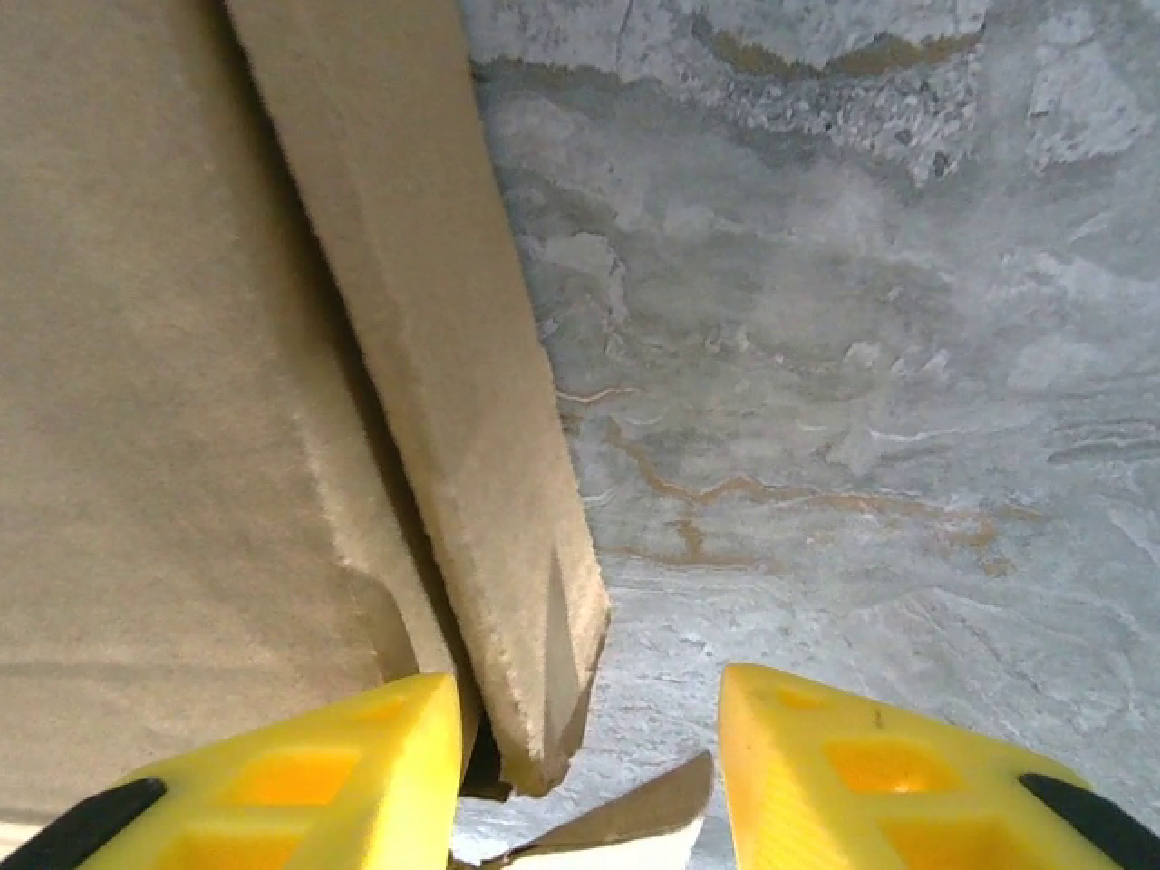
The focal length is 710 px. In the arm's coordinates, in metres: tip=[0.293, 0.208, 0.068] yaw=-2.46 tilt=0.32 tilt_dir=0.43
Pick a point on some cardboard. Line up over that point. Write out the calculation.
Cardboard: at (365, 82)
Going straight down, the gripper lands at: (669, 522)
Offset right in the picture ≈ -0.031 m
Offset up in the picture ≈ 0.076 m
Picture right, in the arm's axes = (cos(yaw), sin(yaw)) = (cos(-2.46), sin(-2.46)) = (-0.777, -0.630)
Picture up, in the arm's axes = (-sin(yaw), cos(yaw)) = (0.630, -0.777)
Move = offset right × picture right + offset up × picture up = -0.031 × (-0.777, -0.630) + 0.076 × (0.630, -0.777) = (0.072, -0.040) m
Goal = tip + move = (0.293, 0.208) + (0.072, -0.040) = (0.365, 0.168) m
Length of the move = √(0.072² + (-0.040)²) = 0.082 m
Lined up before the move (within 0.02 m)? 0.082 ≥ 0.02, so no
